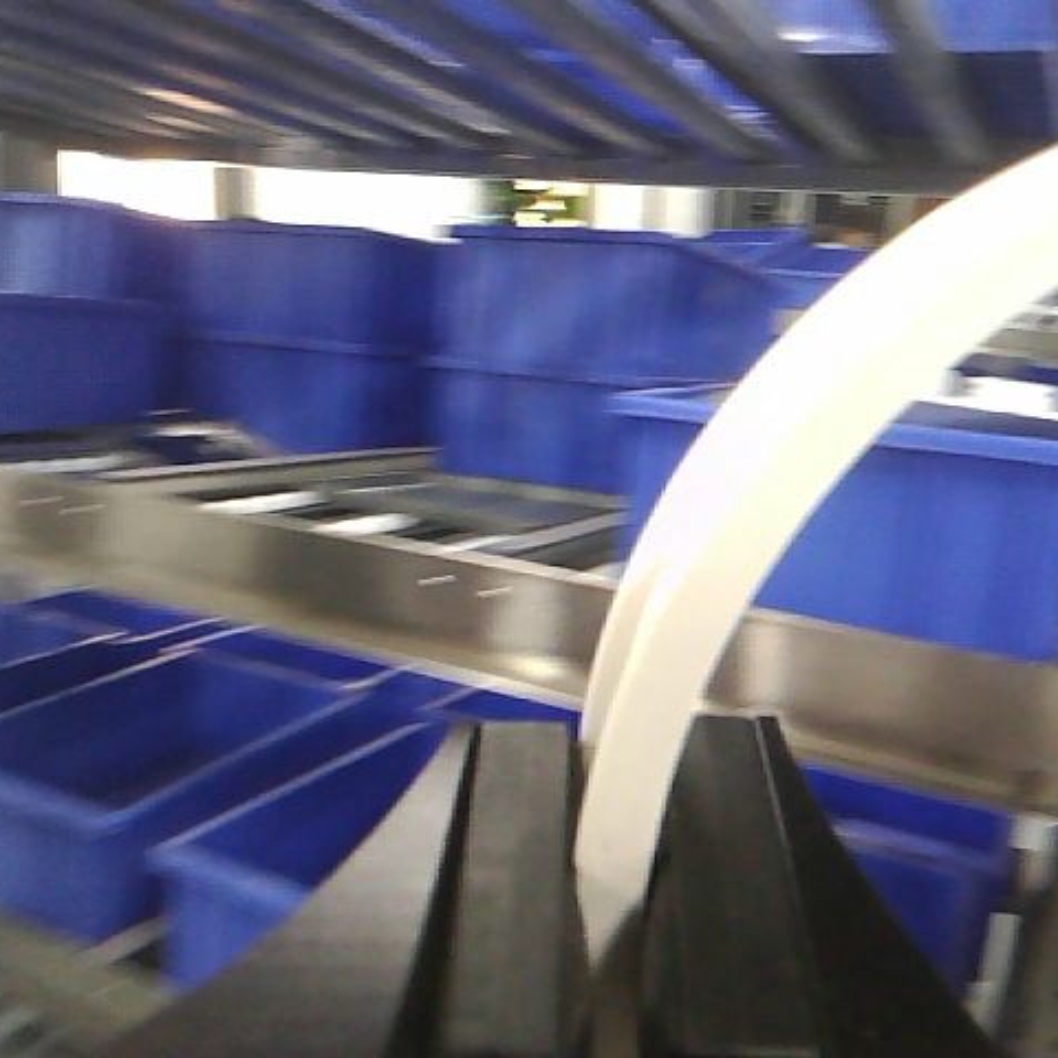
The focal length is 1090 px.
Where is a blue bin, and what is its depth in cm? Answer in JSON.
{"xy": [5, 362], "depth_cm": 133.3}
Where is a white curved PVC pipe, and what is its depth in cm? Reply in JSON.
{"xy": [876, 342], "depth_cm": 8.4}
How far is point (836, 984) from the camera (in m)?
0.07
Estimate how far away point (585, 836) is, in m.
0.09
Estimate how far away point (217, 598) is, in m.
0.91
